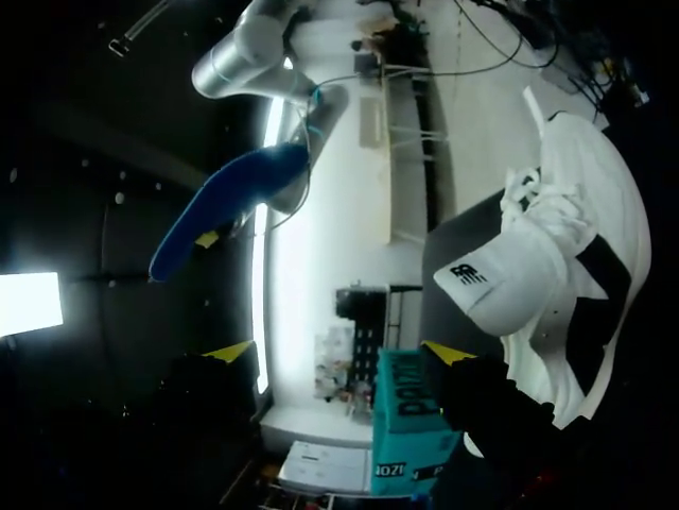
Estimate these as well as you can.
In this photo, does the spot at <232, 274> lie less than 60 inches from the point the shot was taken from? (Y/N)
N.
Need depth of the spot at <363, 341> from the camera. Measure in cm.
272.9 centimeters.
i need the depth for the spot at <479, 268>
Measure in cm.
11.4 centimeters.
